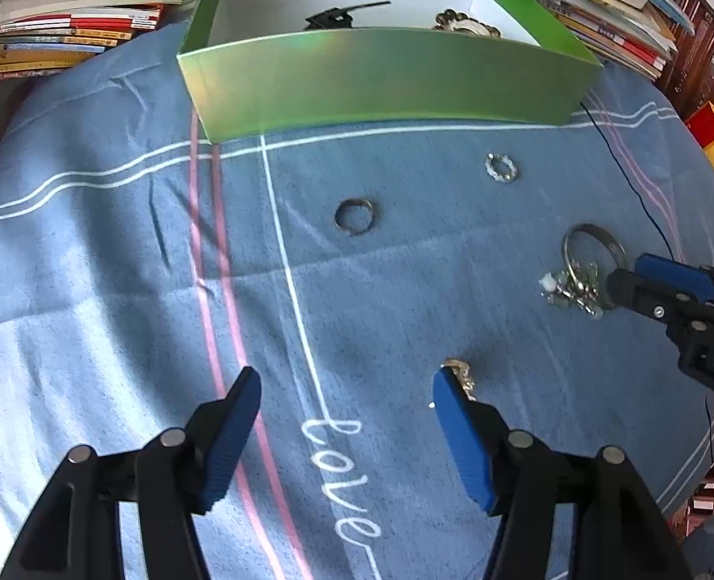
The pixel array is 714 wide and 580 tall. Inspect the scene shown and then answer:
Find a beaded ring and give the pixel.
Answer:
(501, 167)

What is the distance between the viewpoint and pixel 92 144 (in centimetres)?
18.4

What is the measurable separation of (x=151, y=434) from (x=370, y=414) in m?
0.11

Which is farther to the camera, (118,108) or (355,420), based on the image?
(118,108)

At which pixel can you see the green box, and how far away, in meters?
[390,83], 0.170 meters

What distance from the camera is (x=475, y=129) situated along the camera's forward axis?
0.21 metres

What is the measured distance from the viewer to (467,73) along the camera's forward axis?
166 millimetres

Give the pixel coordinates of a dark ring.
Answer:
(355, 217)

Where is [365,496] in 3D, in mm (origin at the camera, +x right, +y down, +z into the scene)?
(5, 93, 133)

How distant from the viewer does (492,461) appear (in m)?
0.07

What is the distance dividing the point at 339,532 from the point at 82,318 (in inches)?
6.89

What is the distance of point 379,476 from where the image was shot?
13.6 centimetres

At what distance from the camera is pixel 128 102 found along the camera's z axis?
199 mm

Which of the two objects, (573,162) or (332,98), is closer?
(332,98)

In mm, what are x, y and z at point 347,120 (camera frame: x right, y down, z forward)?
(-5, -107, 195)

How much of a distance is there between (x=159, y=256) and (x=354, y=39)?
15.3cm

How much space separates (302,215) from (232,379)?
0.298ft

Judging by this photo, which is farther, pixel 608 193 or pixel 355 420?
pixel 608 193

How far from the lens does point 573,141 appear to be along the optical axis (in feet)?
0.71

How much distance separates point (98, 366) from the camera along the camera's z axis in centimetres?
13.8
